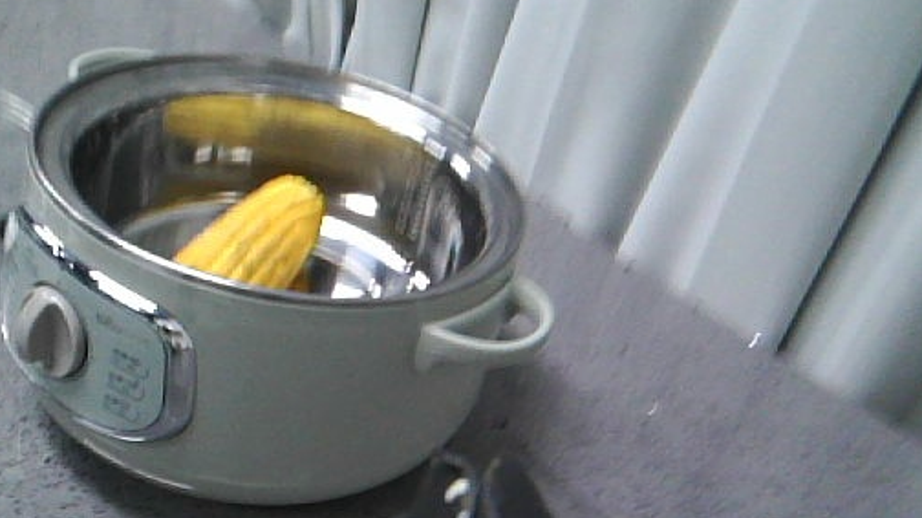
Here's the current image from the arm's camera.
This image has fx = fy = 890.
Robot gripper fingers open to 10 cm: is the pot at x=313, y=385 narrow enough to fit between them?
no
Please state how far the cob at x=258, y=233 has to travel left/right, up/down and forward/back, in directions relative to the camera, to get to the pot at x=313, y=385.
right by 4.2 cm, then down by 6.7 cm, then back by 7.9 cm
